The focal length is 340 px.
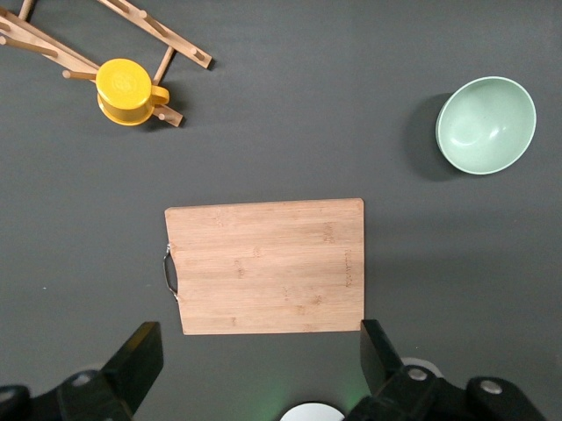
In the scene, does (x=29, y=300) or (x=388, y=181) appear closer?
(x=388, y=181)

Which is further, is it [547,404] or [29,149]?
[547,404]

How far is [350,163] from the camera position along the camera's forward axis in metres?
0.552

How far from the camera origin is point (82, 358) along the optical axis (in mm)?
660

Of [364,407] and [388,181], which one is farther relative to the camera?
[388,181]

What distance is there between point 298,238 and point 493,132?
1.136 ft

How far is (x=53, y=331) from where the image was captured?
0.650 metres

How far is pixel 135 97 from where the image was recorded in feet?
1.458

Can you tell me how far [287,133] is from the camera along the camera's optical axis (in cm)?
54.6

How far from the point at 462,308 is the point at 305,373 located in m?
0.311

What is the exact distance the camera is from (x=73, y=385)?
10.2 cm

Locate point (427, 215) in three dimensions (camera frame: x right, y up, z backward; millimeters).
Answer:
(239, -2, -566)

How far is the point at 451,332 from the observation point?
613 millimetres

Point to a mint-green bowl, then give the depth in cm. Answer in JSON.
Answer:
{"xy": [485, 125], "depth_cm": 51.9}

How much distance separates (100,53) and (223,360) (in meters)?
0.571

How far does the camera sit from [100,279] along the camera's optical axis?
62.0 centimetres

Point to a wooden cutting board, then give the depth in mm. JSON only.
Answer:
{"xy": [264, 264], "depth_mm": 590}

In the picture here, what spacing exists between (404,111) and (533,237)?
0.307 metres

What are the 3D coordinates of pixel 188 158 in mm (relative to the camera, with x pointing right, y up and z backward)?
(-158, 93, -563)
